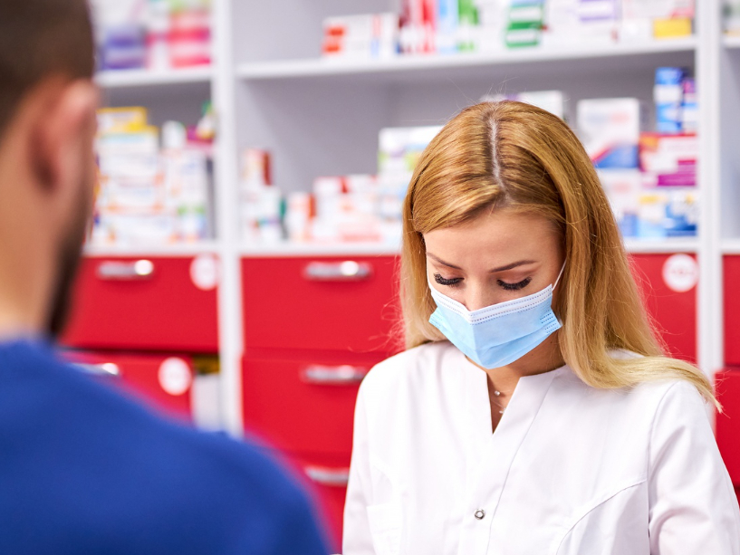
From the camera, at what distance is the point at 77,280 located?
659 millimetres

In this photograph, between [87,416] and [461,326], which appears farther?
[461,326]

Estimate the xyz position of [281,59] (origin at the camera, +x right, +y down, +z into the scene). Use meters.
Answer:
(-0.22, -0.55, 3.44)

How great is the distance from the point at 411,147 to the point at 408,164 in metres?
0.04

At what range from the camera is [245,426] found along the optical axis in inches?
130

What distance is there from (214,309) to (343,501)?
0.57 metres

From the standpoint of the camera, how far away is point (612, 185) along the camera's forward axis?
2.90 metres

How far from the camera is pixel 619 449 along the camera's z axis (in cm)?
171

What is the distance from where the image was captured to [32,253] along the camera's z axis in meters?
0.60

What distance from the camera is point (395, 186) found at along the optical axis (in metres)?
3.08

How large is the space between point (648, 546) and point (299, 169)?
1.96 meters

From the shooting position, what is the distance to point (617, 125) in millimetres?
2905

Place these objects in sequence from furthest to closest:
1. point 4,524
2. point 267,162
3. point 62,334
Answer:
point 267,162, point 62,334, point 4,524

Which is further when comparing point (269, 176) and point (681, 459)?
point (269, 176)

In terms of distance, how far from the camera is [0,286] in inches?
23.1

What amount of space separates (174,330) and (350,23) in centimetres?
87

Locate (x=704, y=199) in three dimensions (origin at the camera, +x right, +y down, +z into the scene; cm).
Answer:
(69, -16, 281)

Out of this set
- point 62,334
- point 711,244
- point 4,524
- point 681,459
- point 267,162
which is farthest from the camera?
point 267,162

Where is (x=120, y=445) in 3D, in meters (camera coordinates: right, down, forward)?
(-0.10, 0.07, 0.55)

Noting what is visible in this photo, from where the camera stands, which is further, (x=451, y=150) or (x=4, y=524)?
(x=451, y=150)

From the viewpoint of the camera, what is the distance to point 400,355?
2020 mm

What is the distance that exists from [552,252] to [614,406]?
22cm

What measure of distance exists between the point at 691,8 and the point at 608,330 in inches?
49.5
